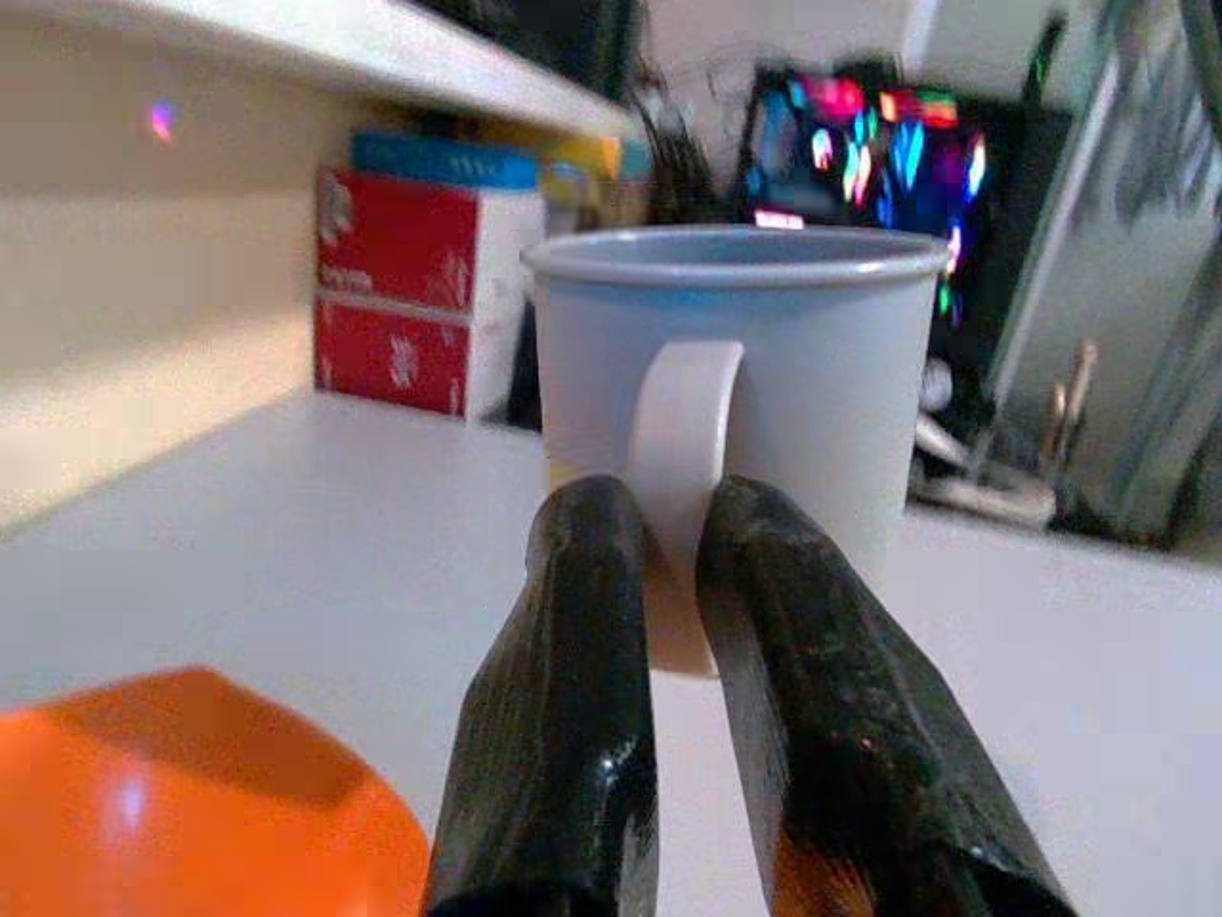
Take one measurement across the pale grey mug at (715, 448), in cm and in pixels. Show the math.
Real span ≈ 6.6 cm
Endpoints: (547, 448), (909, 448)
Span in pixels = 909 - 547 = 362 px
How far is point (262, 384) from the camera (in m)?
0.660
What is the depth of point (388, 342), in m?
0.703
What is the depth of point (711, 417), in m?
0.099
